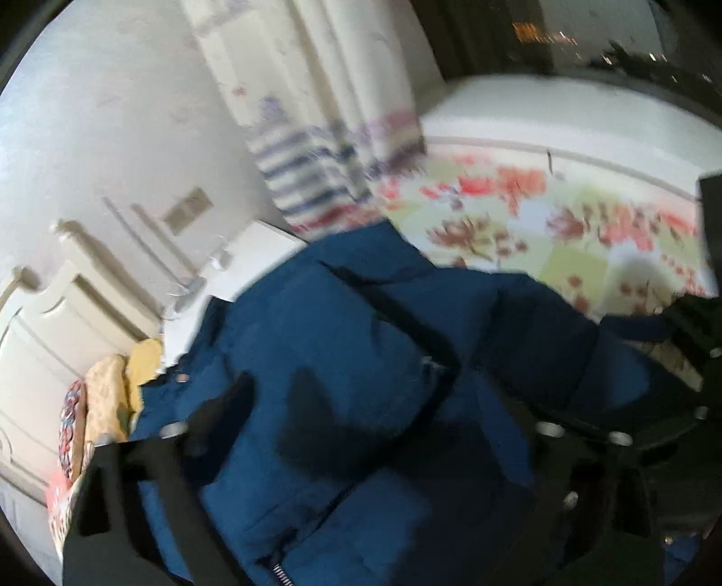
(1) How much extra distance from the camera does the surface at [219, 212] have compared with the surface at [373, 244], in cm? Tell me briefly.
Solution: Estimated 62.3 centimeters.
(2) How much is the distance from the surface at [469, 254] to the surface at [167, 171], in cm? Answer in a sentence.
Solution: I get 96.2 centimeters.
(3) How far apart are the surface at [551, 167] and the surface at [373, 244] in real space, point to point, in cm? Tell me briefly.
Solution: Close to 27.6 centimeters.
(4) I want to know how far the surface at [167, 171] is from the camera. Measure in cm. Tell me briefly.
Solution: 69.7 centimeters.
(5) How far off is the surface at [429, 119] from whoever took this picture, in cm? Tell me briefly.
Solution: Looks like 38.1 centimeters.
